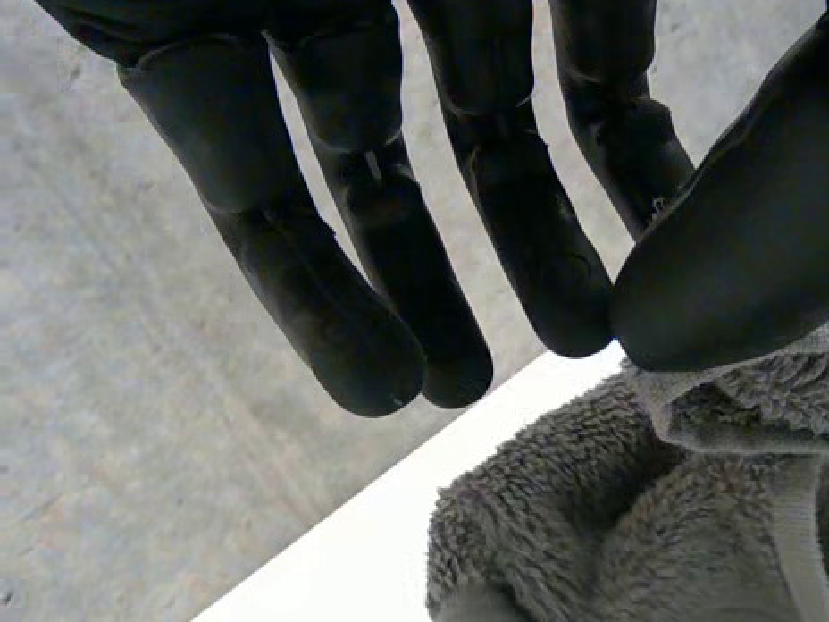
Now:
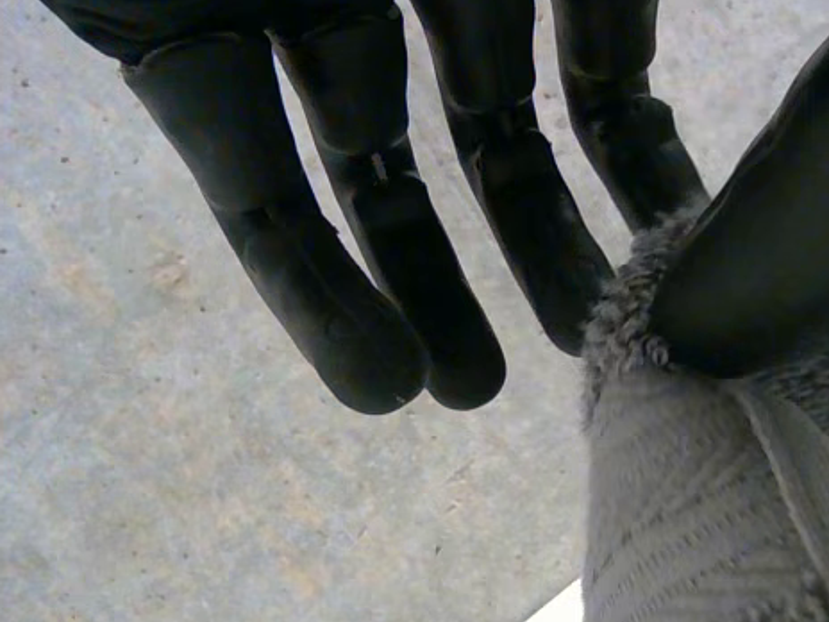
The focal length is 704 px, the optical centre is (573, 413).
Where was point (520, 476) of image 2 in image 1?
[124, 509]
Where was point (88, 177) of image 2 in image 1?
out of view
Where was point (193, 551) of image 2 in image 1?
out of view
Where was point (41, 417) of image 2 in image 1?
out of view
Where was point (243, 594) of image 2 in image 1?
out of view
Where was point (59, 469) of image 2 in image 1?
out of view
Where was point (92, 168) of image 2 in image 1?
out of view
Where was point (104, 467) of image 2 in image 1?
out of view
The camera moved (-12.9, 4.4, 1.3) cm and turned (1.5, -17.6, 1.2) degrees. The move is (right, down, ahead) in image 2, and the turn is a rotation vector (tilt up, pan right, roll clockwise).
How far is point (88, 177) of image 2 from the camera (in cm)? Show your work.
Same point in image 1: out of view, so can't triangulate
Estimated depth ≈ 54.5 cm
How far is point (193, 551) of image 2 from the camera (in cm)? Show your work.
Same point in image 1: out of view, so can't triangulate
Estimated depth ≈ 55.7 cm
